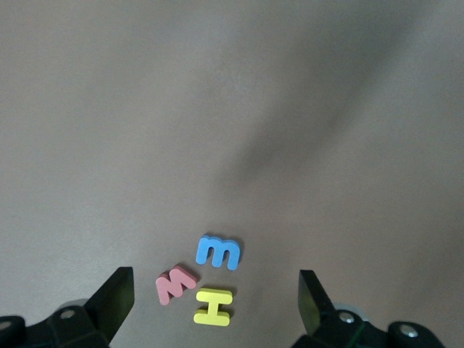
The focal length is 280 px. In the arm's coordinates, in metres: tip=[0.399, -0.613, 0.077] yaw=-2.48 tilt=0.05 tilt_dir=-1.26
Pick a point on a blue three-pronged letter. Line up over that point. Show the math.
Blue three-pronged letter: at (217, 251)
Going straight down, the gripper lands at: (220, 246)
Offset right in the image ≈ -0.003 m
Offset up in the image ≈ -0.005 m
Image right, in the arm's axes = (cos(yaw), sin(yaw)) = (cos(-2.48), sin(-2.48)) = (-0.789, -0.614)
Image up, in the arm's axes = (-sin(yaw), cos(yaw)) = (0.614, -0.789)
Move = offset right × image right + offset up × image up = -0.003 × (-0.789, -0.614) + (-0.005) × (0.614, -0.789) = (-0.001, 0.006) m
New position = tip + move = (0.399, -0.613) + (-0.001, 0.006) = (0.398, -0.607) m
Distance to move = √((-0.001)² + 0.006²) = 0.006 m
Lined up before the move (within 0.02 m)? 0.006 < 0.02, so yes
